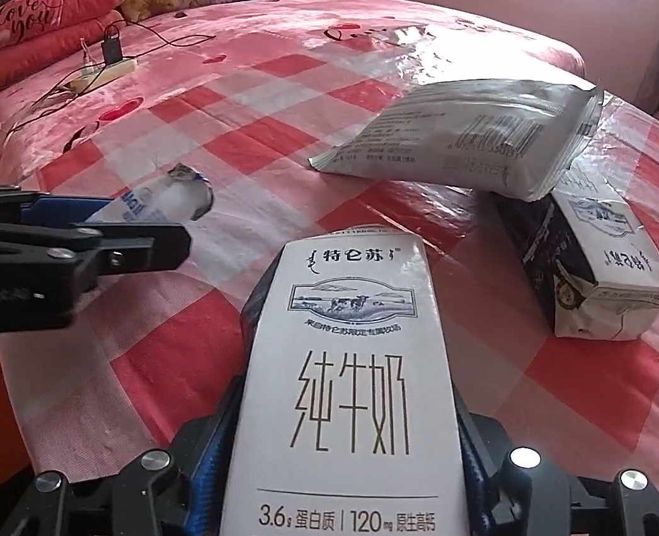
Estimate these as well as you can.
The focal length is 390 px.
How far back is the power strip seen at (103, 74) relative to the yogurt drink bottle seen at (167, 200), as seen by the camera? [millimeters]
574 mm
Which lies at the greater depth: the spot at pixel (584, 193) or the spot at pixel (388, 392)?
the spot at pixel (584, 193)
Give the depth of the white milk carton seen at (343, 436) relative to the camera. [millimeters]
80 mm
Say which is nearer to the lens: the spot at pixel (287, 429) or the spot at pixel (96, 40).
the spot at pixel (287, 429)
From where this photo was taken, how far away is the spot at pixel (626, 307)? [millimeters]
113 mm
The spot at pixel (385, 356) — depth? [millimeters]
98 mm
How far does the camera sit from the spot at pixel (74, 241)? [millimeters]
96 mm
